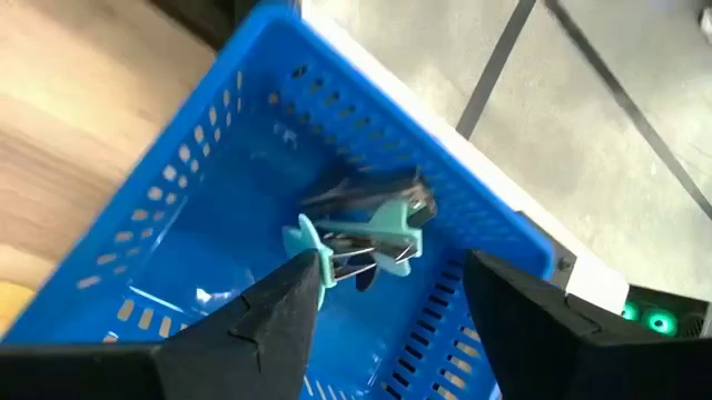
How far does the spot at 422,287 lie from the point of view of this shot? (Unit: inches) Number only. 7.7
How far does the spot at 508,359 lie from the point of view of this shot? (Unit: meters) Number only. 0.080
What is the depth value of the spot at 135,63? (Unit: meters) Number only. 0.136
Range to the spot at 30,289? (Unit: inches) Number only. 4.9
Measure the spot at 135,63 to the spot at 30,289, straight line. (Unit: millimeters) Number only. 89
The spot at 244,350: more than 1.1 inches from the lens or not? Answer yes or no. yes
